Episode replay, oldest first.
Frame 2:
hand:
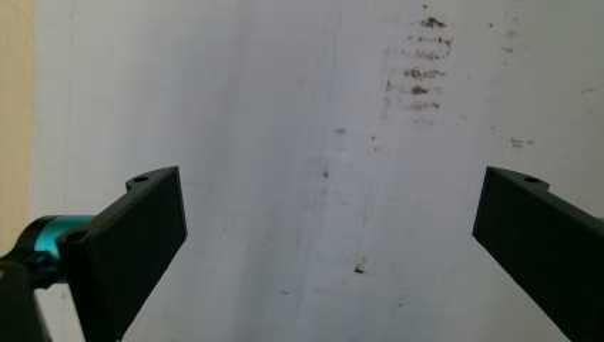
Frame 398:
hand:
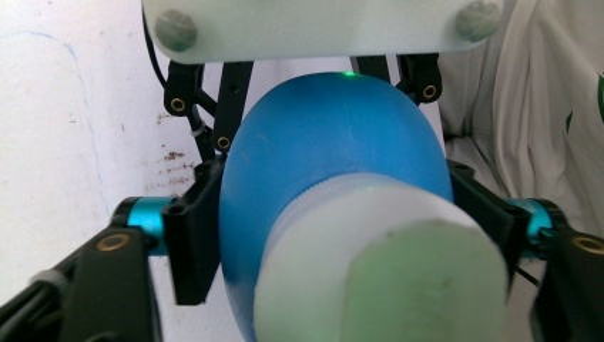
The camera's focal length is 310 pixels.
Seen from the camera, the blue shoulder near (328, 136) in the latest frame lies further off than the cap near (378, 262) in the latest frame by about 1.0 inches.
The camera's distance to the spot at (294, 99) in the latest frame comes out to 3.3 inches.
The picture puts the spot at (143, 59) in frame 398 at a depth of 10.1 inches.
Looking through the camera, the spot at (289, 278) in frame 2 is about 9.0 inches away.
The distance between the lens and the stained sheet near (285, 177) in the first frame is 8.7 inches.
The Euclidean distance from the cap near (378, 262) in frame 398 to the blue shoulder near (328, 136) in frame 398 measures 1.4 inches.
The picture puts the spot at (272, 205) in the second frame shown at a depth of 2.9 inches.
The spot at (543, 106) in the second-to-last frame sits 8.5 inches from the camera.
